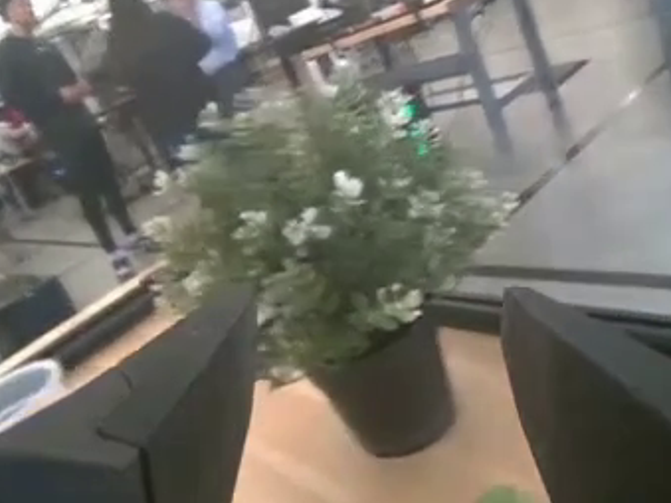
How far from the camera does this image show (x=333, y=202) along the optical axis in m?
0.299

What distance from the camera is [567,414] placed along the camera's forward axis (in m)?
0.087

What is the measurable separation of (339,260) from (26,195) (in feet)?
15.461

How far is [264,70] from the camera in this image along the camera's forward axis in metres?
3.601

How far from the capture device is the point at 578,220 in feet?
7.855

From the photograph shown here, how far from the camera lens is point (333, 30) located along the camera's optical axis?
344.8 centimetres

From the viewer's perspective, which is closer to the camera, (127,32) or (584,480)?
(584,480)

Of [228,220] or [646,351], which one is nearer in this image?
[646,351]

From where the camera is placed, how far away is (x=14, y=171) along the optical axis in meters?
4.418

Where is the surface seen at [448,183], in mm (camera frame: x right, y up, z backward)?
(58, 36, -333)

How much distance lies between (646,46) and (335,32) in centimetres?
157.4

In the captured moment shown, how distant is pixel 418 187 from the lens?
32.4 centimetres

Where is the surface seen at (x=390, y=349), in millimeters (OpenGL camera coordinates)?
(29, -51, -345)

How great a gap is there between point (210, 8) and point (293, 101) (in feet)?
12.289

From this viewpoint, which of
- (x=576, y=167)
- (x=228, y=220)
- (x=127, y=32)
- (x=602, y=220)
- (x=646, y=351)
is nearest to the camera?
(x=646, y=351)

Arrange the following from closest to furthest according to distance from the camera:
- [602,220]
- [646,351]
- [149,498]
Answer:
[149,498] < [646,351] < [602,220]

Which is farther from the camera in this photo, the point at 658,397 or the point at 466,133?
the point at 466,133

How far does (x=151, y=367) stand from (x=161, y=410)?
1.1cm

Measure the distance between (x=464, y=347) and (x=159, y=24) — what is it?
358.9 centimetres

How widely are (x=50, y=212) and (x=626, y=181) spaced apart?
146.97 inches

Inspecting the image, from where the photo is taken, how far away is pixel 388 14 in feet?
11.050

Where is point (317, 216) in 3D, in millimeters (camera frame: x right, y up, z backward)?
(-8, 16, -298)

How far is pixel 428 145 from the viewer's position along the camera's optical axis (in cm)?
34.0
